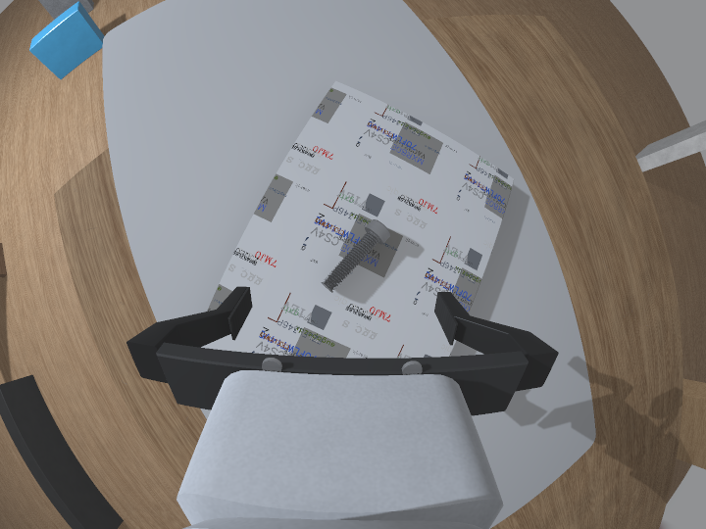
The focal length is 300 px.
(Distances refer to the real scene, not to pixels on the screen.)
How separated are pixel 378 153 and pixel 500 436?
256mm

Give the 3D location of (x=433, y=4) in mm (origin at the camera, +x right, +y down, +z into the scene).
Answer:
(435, -1401, 1148)

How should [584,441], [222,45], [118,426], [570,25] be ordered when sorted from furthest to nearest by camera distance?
[570,25]
[118,426]
[584,441]
[222,45]

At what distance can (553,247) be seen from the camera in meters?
0.232

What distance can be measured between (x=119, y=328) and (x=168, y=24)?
29.9 centimetres

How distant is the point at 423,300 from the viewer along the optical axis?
0.198 meters

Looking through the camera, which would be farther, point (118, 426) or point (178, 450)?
point (118, 426)

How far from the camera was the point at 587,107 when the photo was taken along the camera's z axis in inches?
10.21

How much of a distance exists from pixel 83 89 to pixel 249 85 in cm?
159.7

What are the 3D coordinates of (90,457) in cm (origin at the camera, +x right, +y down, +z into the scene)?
(-118.5, 87.5, 77.9)

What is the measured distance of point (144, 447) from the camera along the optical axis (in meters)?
0.836

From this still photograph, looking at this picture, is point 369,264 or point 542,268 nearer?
point 369,264

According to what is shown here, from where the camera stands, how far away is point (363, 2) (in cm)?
22.6

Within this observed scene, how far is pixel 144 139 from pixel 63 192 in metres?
0.100

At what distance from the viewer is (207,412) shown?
0.607ft

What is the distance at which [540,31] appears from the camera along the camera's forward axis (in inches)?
10.31

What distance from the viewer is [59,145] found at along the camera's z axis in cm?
85.1
